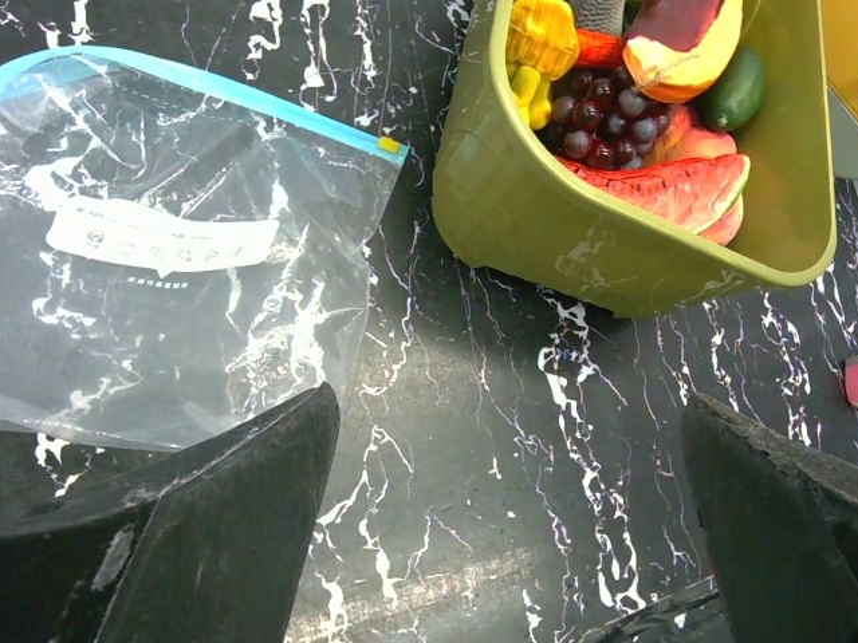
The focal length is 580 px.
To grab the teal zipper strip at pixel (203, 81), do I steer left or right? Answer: left
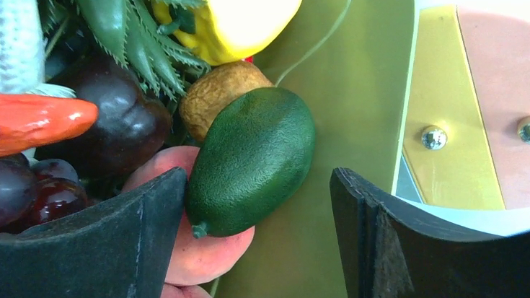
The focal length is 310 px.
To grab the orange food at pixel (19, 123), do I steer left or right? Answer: left
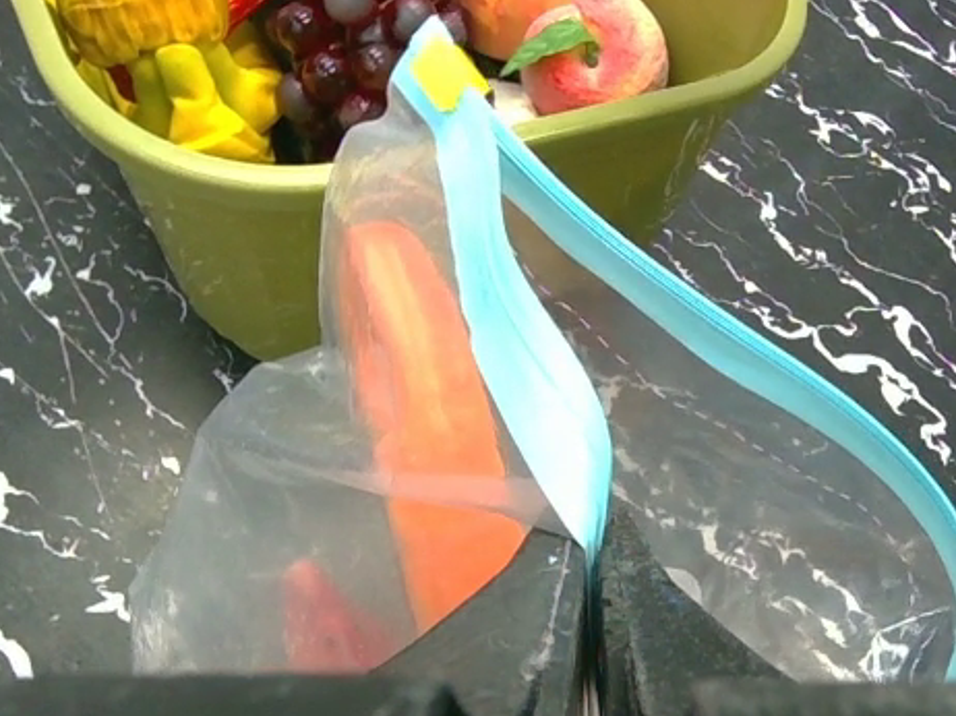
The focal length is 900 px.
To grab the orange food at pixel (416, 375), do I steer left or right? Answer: left
